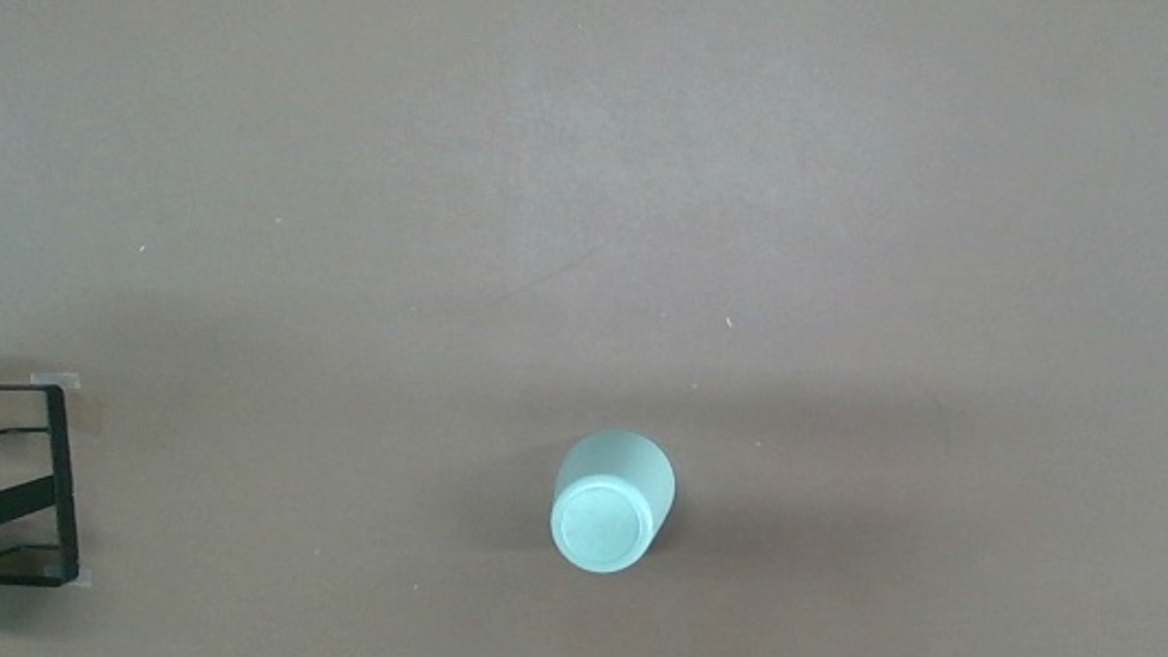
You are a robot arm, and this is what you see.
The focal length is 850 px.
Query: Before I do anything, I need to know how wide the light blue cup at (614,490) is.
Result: 6.2cm.
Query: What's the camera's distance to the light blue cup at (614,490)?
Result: 46.2cm.
